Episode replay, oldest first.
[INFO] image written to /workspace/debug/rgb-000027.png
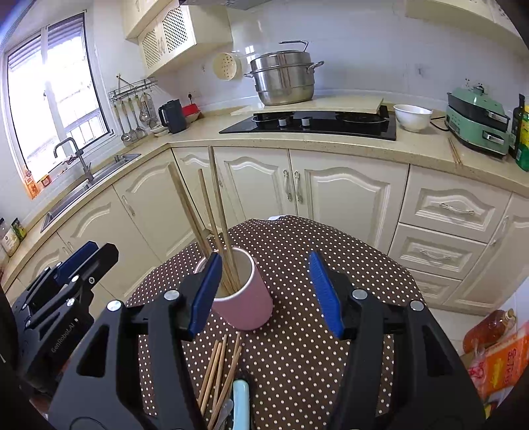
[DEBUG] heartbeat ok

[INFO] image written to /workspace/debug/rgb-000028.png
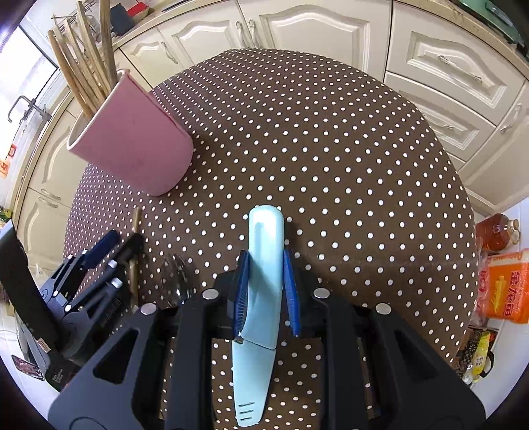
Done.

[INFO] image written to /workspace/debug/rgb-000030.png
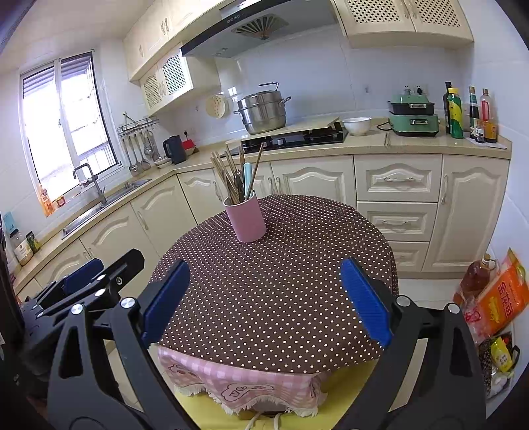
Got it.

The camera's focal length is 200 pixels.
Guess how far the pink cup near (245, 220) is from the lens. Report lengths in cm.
Approx. 48.6 centimetres.
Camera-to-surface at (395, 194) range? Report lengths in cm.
Approx. 77.2 centimetres.
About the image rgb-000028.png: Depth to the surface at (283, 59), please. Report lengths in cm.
Approx. 22.0 centimetres.
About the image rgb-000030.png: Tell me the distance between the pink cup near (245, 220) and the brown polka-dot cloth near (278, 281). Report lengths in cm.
Approx. 17.5 centimetres.
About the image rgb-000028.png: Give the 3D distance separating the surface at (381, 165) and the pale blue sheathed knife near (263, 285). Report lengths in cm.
Approx. 12.6 centimetres.
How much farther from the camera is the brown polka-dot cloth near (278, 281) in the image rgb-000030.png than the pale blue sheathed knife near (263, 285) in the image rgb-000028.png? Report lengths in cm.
26.0 centimetres.
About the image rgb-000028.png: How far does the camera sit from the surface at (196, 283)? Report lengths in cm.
Approx. 15.0 centimetres.
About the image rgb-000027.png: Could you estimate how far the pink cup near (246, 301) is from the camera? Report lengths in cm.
Approx. 22.2 centimetres.
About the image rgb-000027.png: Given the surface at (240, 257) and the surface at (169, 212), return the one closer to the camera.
The surface at (240, 257).
